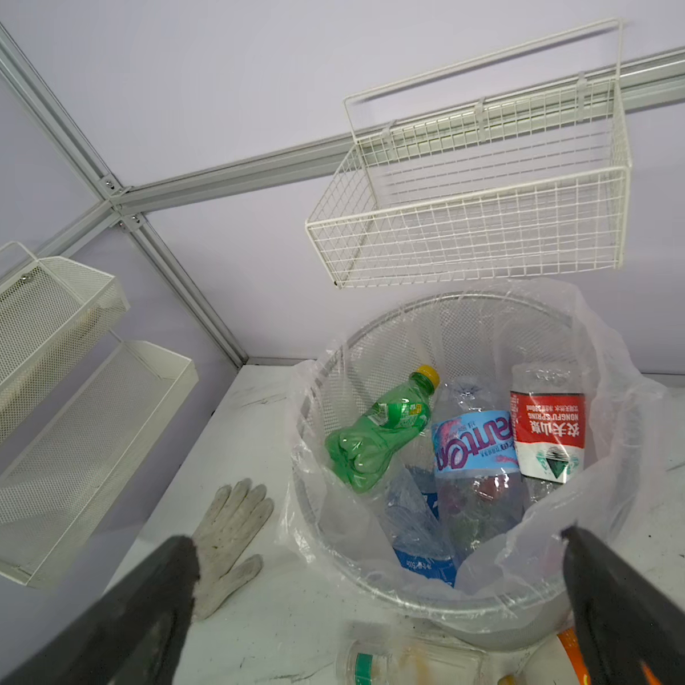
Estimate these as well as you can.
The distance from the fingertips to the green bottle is 257 mm.
